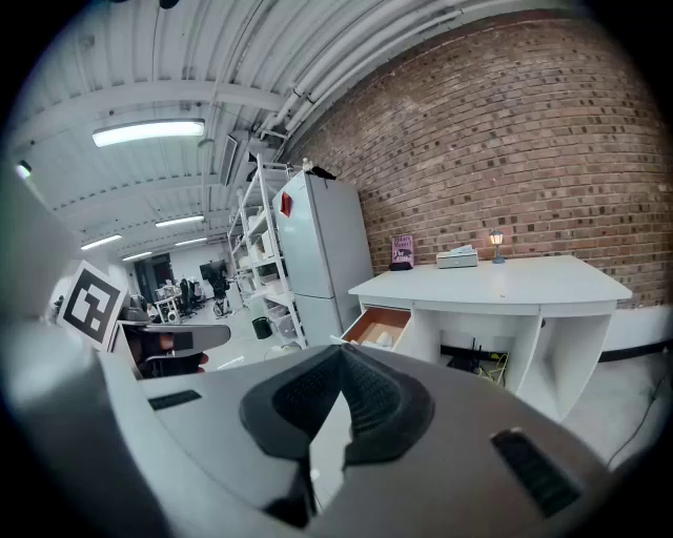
### Could you check which is nearer to the camera, the spot at pixel [298, 287] or the spot at pixel [433, 245]?
the spot at pixel [433, 245]

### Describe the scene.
A white desk stands against a brick wall, with a pink book or box, a small pale box and a lit lantern-style lamp on top. To its left are a tall fridge and white shelving, with a larger workspace stretching away under strip lights. The gripper is in the foreground.

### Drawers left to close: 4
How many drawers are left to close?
There are 4 drawers left to close.

### Distance of the open drawer at [381, 327] from camera < 0.5 m? True or false?
false

### If I'm looking through this camera, how far away is the spot at pixel [357, 241], in m? No need to be exact.
1.2 m

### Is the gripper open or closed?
It looks closed, or nearly so.

